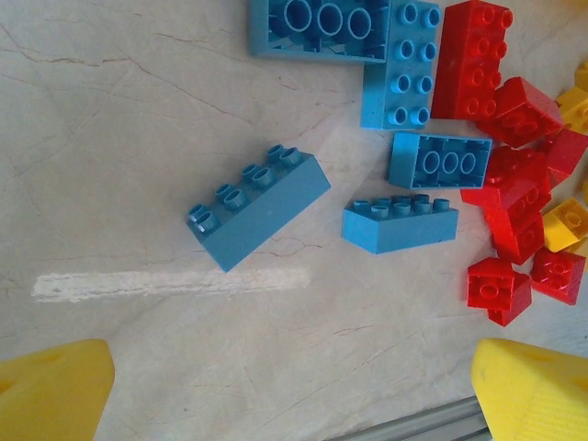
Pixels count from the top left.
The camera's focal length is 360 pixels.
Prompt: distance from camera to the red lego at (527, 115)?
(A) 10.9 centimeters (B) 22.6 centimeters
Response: B

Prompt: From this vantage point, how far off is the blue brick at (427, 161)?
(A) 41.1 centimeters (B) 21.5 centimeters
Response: B

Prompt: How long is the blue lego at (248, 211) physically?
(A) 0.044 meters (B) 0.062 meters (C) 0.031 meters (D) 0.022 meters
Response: B

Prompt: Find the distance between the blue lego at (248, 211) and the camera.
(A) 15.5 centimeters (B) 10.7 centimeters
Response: A

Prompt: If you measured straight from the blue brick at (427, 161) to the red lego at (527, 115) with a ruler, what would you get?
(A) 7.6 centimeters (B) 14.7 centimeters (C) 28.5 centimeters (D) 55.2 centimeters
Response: A

